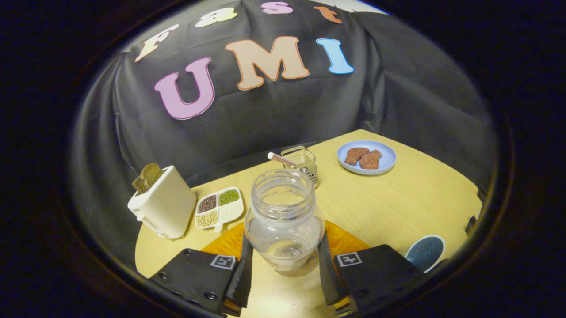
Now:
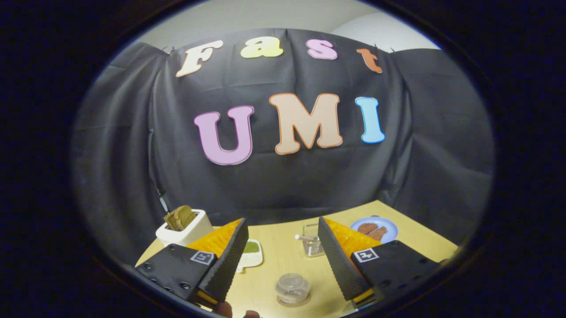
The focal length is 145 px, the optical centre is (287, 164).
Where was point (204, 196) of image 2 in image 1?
[176, 157]
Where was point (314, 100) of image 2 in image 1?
[272, 41]
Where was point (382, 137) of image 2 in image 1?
[351, 69]
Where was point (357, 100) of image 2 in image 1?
[318, 40]
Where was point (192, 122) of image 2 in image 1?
[153, 90]
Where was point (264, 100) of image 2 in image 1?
[221, 50]
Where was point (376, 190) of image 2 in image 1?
[356, 118]
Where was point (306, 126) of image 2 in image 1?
[267, 62]
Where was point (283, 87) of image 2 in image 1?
[239, 38]
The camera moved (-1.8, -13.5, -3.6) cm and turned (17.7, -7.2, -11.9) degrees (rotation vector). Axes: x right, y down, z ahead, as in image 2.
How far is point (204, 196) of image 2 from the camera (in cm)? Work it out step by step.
Match in image 1: (176, 157)
Lens distortion: too large to triangulate
Estimated depth ≈ 62.5 cm
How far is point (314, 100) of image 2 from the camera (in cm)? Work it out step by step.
Match in image 1: (272, 41)
Lens distortion: too large to triangulate
Estimated depth ≈ 63.7 cm
